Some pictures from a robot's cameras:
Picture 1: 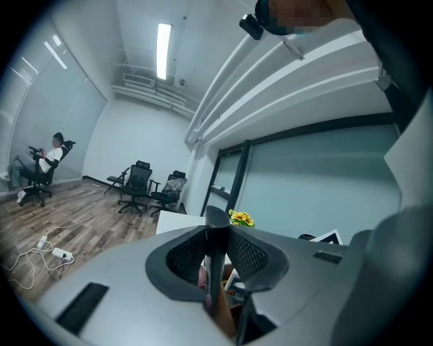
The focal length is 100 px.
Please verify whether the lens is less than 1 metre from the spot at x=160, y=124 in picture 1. No.
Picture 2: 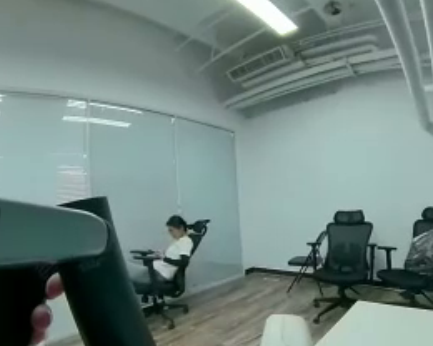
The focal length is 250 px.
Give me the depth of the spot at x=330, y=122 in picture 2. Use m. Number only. 3.24
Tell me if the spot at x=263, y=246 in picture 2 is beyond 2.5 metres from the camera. Yes.
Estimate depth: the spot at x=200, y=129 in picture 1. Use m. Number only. 1.99
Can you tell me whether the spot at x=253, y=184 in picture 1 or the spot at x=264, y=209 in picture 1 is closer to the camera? spot at x=264, y=209 in picture 1
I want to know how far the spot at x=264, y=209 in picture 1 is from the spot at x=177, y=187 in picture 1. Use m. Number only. 2.03
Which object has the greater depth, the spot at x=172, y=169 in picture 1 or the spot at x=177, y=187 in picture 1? spot at x=172, y=169 in picture 1
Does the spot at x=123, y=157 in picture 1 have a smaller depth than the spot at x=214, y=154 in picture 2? Yes.
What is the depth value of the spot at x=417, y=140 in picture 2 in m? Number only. 2.39
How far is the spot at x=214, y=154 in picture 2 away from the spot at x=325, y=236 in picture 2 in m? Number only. 2.05
